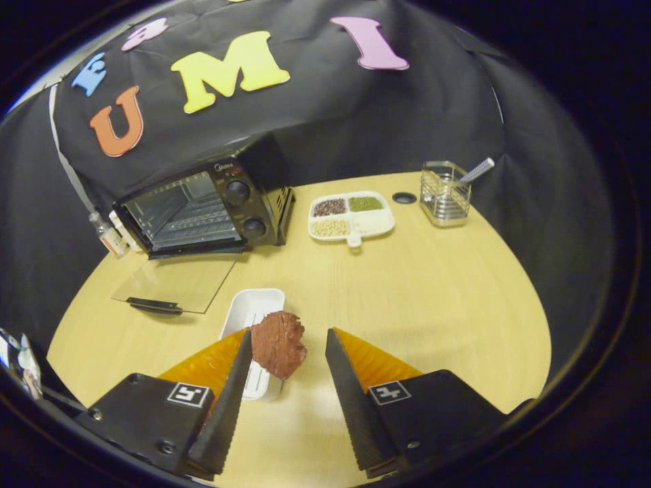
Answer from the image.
Q1. how far away is the white divided dish near (352, 217) from point (215, 184)
Measure in m.
A1. About 0.252 m

Q2. Give me the depth of the black toaster oven near (202, 207). Measure in m.
A2. About 0.498 m

Q3. Please give distance of the light wooden counter near (426, 305) from the black toaster oven near (202, 207). Measure in m.
A3. About 0.554 m

